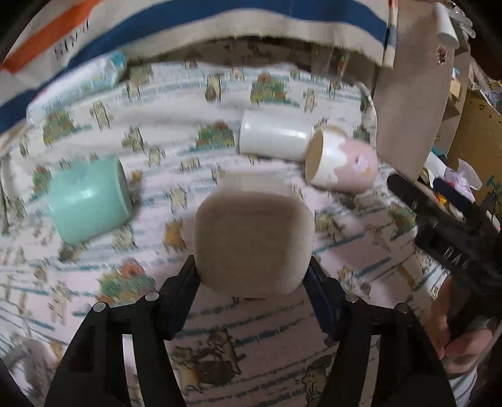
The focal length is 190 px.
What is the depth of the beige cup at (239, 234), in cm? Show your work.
Real size ≈ 5.9 cm
Edge pixels: (193, 231), (314, 240)
Size in pixels = √((314 - 193)² + (240 - 231)²) = 121 px
Distance from the camera = focal length × real size / size in pixels = 190 × 5.9 / 121 = 9.3 cm
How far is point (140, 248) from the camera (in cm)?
18.3
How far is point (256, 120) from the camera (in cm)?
27.7
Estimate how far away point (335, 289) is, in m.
0.079
